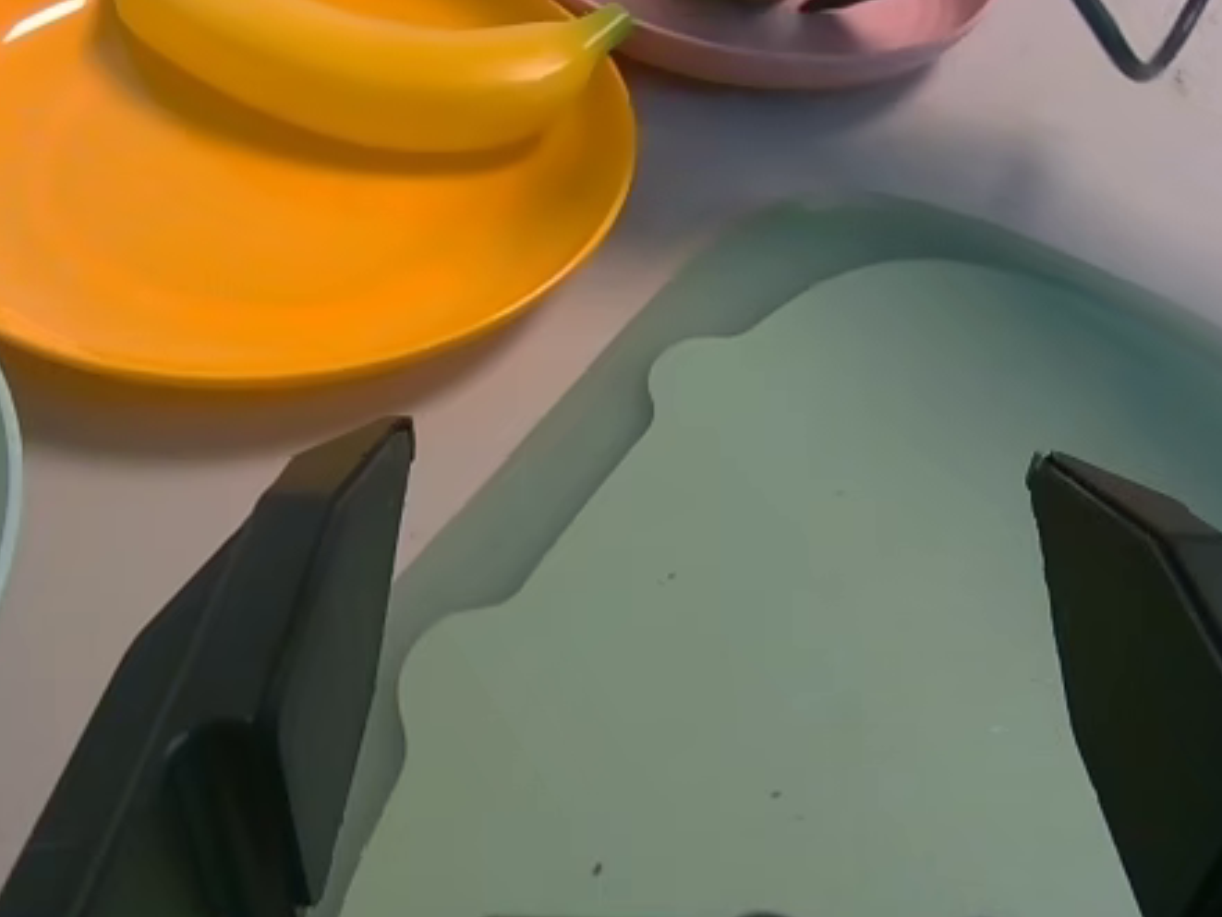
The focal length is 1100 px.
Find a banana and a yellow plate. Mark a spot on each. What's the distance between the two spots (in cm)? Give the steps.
Banana: at (339, 73), depth: about 30.4 cm
Yellow plate: at (123, 220), depth: about 28.5 cm
Gap across the image: about 6.8 cm
Depth gap = 30.4 - 28.5 = 1.9 cm
Total distance = sqrt(gap across the image^2 + depth gap^2) = sqrt(6.8^2 + 1.9^2) = 7.1 cm
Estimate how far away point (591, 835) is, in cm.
20.5
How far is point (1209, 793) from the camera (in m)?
0.09
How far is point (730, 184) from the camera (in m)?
0.33
